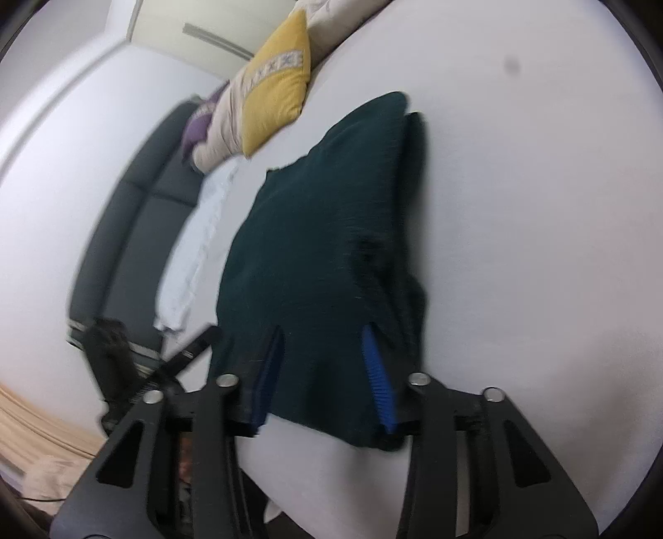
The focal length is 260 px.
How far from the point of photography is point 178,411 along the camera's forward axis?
0.06m

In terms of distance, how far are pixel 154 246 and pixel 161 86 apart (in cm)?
174.7

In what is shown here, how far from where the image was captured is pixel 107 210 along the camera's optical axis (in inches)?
41.21

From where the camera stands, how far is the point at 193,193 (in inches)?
52.55

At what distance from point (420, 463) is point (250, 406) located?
5.0 centimetres

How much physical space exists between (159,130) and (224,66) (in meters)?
1.27

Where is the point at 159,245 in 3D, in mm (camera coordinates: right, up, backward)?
(-879, 145, -1216)

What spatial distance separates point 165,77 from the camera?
1594 millimetres

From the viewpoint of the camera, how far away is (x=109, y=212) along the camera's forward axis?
1056 millimetres

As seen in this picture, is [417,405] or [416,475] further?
[417,405]

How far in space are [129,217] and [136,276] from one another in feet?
1.14

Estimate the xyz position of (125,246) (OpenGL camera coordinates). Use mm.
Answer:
(-1055, 137, -1104)

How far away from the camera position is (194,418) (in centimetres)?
5.6

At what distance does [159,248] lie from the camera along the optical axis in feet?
3.98

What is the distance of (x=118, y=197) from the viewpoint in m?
1.10

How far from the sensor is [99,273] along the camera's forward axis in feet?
3.23

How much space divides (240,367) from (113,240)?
1.48 m

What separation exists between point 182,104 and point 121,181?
0.81 meters

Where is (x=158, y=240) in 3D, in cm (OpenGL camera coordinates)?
(-88.9, 17.3, -121.5)
